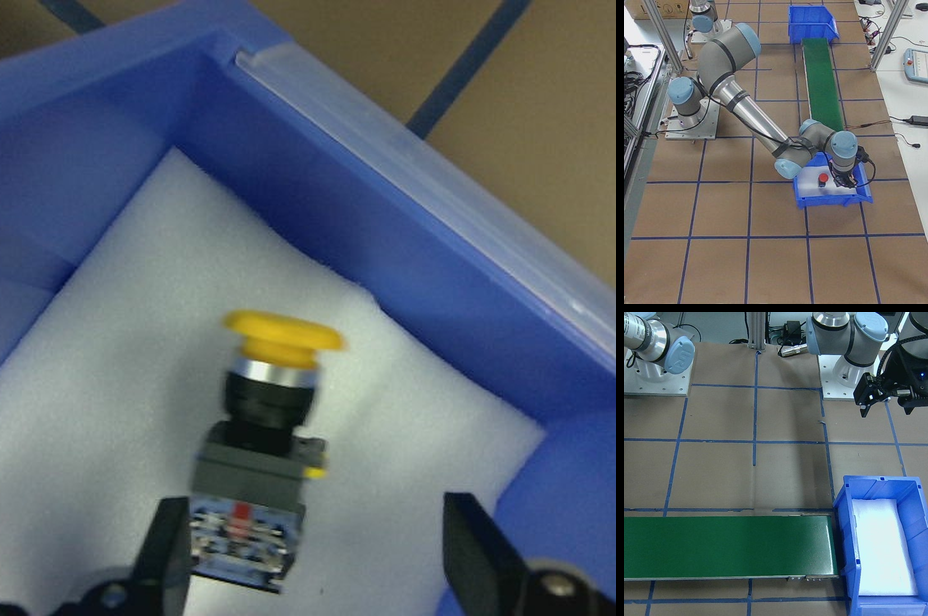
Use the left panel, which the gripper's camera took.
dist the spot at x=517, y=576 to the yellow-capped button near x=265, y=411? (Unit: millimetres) 84 millimetres
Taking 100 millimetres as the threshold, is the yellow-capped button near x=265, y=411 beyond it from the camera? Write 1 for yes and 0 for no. 1
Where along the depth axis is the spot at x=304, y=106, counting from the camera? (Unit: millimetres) 175 millimetres
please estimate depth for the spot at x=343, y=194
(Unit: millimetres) 187 millimetres
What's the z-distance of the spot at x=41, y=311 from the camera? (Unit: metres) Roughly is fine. 0.19 metres
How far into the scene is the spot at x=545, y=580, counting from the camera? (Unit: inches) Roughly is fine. 4 inches
